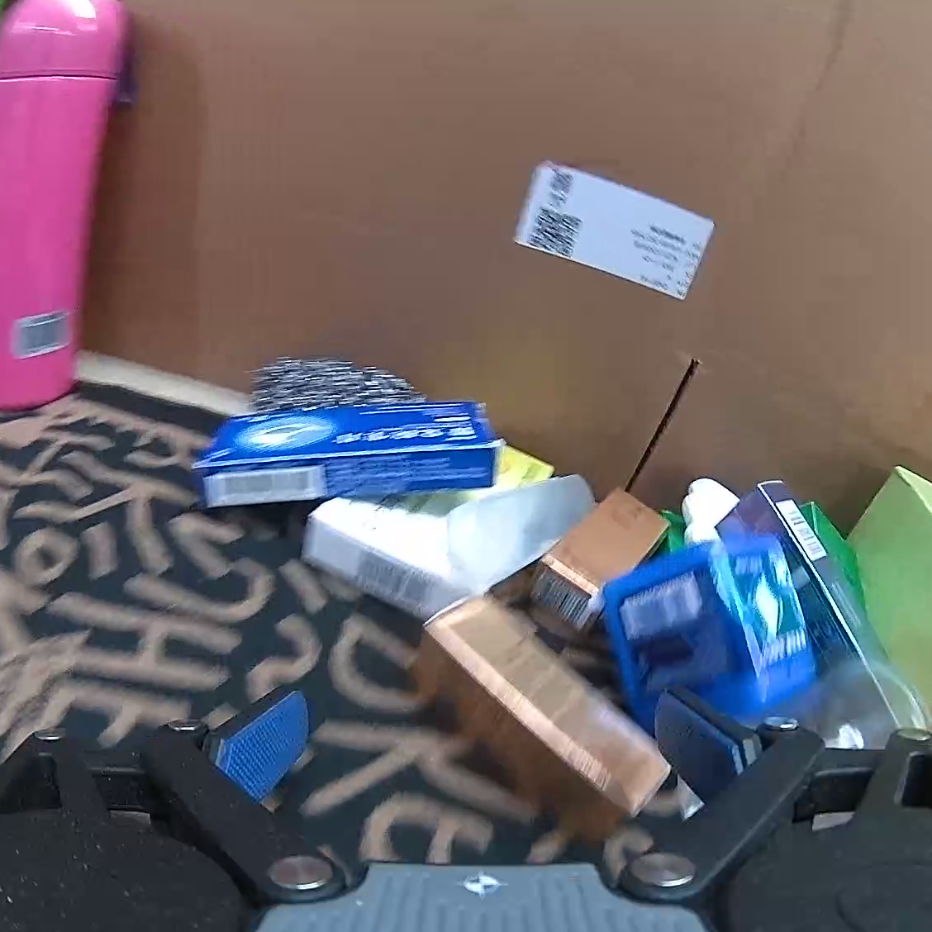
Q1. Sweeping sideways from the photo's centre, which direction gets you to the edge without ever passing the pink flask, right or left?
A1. right

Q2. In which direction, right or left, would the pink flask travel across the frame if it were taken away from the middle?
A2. left

